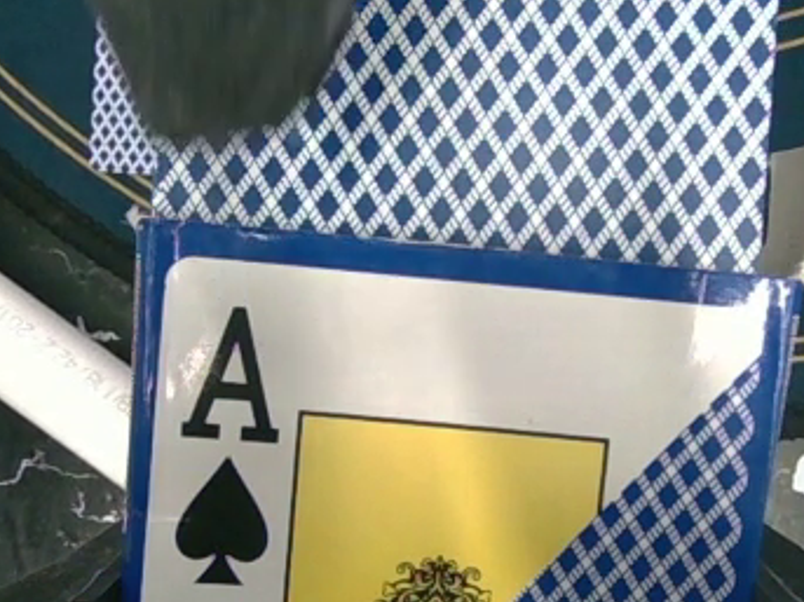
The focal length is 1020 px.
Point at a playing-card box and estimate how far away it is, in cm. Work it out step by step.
Pixel: (453, 429)
Edges: (130, 567), (748, 596)
Size in the image = √((748 − 130)² + (596 − 567)²) = 619 px
Physical size ≈ 6.1 cm
Distance from the camera = focal length × physical size ÷ size in the image = 1020 × 6.1 ÷ 619 = 10.1 cm
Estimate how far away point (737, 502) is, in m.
0.10
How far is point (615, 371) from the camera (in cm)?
10.1
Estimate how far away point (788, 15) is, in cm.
25.1
